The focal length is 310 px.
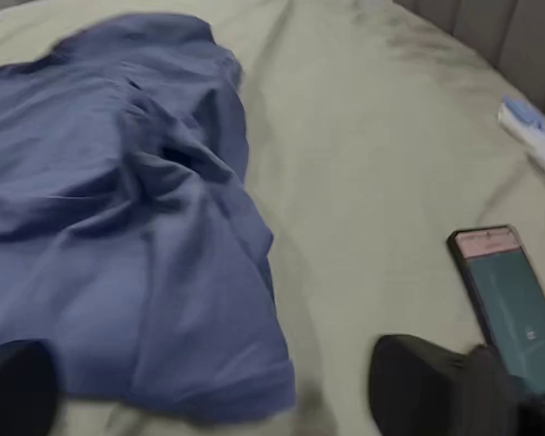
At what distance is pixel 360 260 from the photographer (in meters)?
0.17

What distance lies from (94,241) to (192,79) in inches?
7.15

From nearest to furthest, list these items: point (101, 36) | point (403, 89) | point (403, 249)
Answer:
1. point (403, 249)
2. point (101, 36)
3. point (403, 89)

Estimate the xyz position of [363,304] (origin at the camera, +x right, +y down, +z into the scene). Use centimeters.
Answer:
(4.7, 4.3, 15.2)

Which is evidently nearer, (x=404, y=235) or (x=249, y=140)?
(x=404, y=235)

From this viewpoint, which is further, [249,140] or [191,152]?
[249,140]

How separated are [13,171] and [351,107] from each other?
288 mm

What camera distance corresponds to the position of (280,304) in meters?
0.14

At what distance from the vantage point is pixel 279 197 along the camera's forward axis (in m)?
0.19

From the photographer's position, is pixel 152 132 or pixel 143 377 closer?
pixel 143 377

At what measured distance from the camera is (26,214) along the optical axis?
0.434ft

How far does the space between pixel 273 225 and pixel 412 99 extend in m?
0.25

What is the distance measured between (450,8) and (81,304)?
885 mm

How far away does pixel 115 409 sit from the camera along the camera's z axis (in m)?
0.10

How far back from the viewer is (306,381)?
0.12 m

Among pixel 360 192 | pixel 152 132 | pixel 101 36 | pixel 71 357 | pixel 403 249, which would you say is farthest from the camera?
pixel 101 36

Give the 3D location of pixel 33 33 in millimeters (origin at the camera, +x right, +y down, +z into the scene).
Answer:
(-401, -324, 363)

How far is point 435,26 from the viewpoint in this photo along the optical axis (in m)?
0.64

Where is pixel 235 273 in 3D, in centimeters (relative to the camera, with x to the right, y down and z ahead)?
(-1.6, 2.4, 13.4)

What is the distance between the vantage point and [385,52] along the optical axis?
41.7 centimetres

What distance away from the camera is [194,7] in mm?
475

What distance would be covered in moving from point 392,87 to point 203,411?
35.9 cm

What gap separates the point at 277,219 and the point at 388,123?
0.17 metres
